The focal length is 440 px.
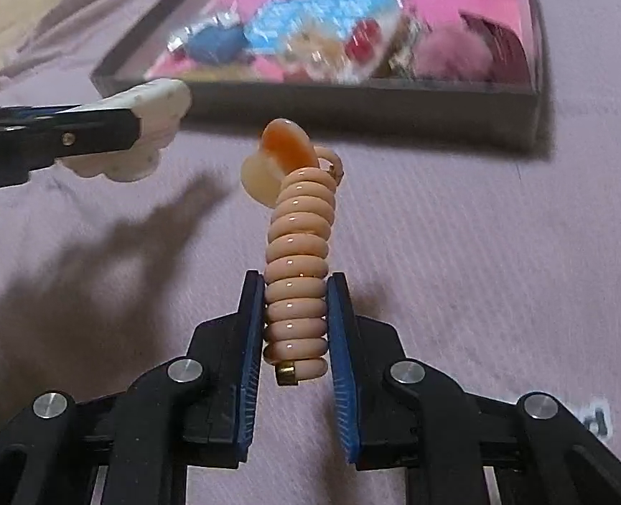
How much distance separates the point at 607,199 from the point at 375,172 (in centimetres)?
12.0

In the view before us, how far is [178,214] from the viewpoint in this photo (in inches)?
9.34

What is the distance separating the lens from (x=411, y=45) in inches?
8.82

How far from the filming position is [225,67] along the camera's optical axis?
28.4 centimetres

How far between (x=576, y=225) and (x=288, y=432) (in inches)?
6.07

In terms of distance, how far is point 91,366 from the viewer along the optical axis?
19.8 cm

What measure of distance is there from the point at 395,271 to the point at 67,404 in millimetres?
150

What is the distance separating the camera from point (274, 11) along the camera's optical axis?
1.087 feet

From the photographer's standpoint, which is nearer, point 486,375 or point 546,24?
point 486,375

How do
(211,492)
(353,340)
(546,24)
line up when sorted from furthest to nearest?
(546,24), (211,492), (353,340)

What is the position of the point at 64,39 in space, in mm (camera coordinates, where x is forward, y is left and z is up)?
(414, 290, 238)

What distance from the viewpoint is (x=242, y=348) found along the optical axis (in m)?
0.09

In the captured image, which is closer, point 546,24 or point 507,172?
point 507,172

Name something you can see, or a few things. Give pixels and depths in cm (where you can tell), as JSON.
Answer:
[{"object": "box", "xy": [532, 108], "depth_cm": 18.5}, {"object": "peach spiral hair tie", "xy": [299, 266]}]

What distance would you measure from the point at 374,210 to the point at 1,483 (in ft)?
0.61

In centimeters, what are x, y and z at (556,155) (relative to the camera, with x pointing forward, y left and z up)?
(19.8, -12.8, 4.5)

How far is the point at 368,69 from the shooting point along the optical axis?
22.3 centimetres

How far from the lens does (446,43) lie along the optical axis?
0.639 feet
